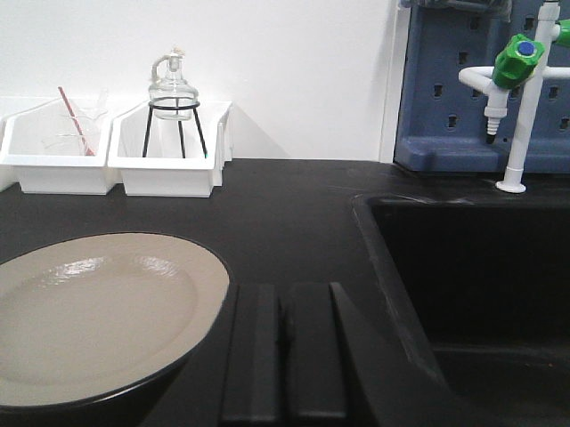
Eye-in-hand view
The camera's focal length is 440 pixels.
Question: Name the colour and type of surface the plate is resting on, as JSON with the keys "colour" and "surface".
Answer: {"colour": "black", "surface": "countertop"}

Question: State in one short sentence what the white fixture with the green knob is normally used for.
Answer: It is a tap used to turn a flow of water on and off.

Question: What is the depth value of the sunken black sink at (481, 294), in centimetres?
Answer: 72.0 centimetres

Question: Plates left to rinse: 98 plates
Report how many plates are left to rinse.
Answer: 98 plates

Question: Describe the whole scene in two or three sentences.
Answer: A black worktop holds a round beige plate on the left and has a dark sink set into it on the right. Behind the plate are white open bins and a clear glass vessel on a dark three-legged stand. A blue panel with holes and a white tap with green knobs stand behind the sink.

